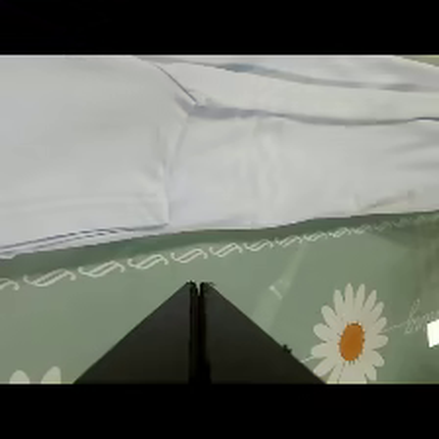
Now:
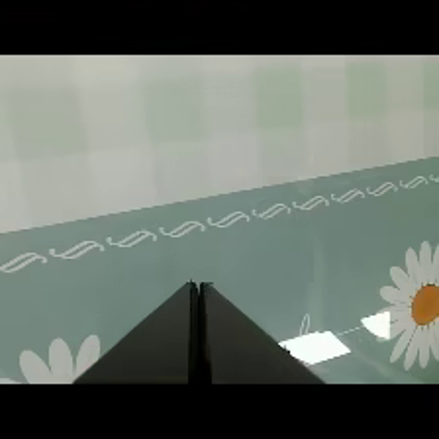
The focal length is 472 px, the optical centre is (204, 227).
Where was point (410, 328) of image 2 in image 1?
[340, 363]
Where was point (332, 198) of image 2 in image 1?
[275, 241]
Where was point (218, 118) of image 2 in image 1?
[184, 163]
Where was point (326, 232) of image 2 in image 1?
[270, 272]
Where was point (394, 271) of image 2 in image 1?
[325, 310]
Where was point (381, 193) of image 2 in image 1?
[314, 239]
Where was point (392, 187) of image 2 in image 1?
[324, 235]
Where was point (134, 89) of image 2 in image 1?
[113, 130]
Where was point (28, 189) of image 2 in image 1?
[10, 213]
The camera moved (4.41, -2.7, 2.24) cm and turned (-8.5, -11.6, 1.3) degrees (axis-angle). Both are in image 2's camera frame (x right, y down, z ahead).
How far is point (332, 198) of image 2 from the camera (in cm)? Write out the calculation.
In image 1: (275, 241)
Lens distortion: small
Corrected for the turn = (275, 241) rotated by (8.5, 11.6, -1.3) degrees = (378, 166)
Disparity in x = 378 - 332 = 46 px
Pixels from centre = 378 - 204 = 174 px
Depth = (focal length * move right - pixels from centre * move ahead) / disparity = (472 * 4.41 - 174 * 2.24) / 46 = (2081.52 - 389.76) / 46 = 1691.76 / 46 = 36.8 cm
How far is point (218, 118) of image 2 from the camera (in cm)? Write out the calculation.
In image 1: (184, 163)
Lens distortion: small
Corrected for the turn = (184, 163) rotated by (8.5, 11.6, -1.3) degrees = (279, 88)
Disparity in x = 279 - 218 = 61 px
Pixels from centre = 279 - 204 = 75 px
Depth = (focal length * move right - pixels from centre * move ahead) / disparity = (472 * 4.41 - 75 * 2.24) / 61 = (2081.52 - 168) / 61 = 1913.52 / 61 = 31.4 cm
